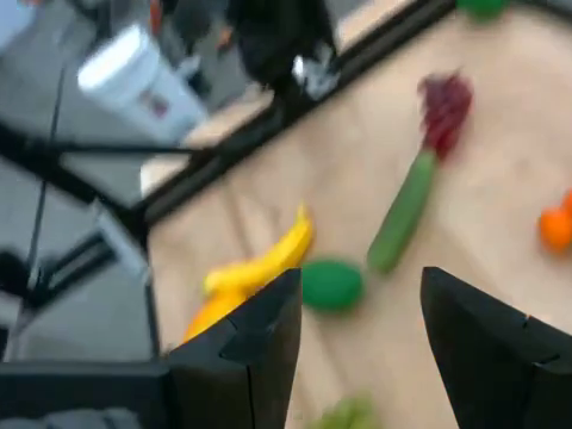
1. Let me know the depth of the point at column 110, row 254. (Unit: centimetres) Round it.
I'd estimate 74cm.
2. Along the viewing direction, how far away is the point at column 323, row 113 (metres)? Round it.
Its depth is about 0.65m.
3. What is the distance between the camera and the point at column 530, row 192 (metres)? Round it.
I'd estimate 0.40m.
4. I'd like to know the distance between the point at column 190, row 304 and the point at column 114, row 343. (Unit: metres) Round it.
approx 1.49m
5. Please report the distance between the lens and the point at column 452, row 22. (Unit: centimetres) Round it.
Maybe 60cm.
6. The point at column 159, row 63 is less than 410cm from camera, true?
yes
